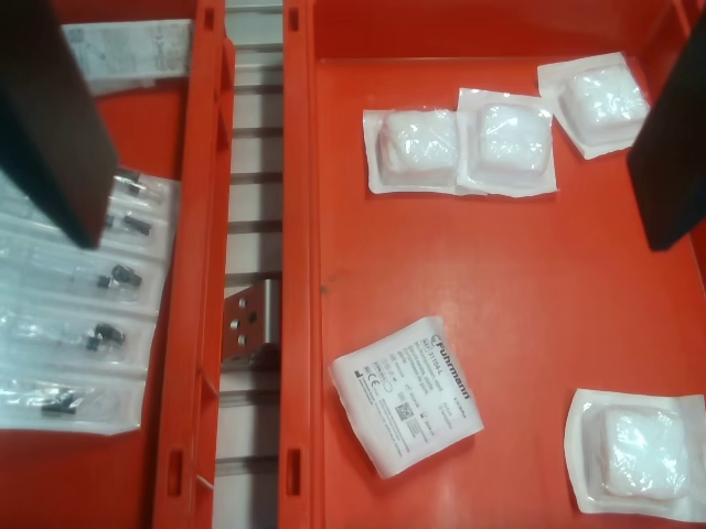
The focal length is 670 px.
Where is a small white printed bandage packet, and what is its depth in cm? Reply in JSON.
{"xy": [405, 396], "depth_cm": 38.4}
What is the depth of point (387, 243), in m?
0.458
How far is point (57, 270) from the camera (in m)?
0.401
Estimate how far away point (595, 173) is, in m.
0.487
